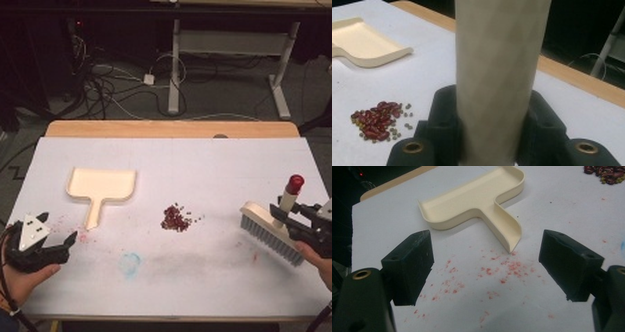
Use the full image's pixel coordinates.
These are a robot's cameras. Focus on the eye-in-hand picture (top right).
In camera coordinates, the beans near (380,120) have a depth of 32.0 cm.
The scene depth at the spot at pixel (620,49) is 156.9 cm.
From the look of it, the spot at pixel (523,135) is 8.8 cm from the camera.
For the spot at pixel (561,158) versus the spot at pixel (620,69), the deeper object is the spot at pixel (620,69).
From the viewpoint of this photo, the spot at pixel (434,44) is 51.3 cm away.
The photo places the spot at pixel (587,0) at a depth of 168.4 cm.
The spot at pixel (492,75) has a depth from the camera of 7.2 cm.
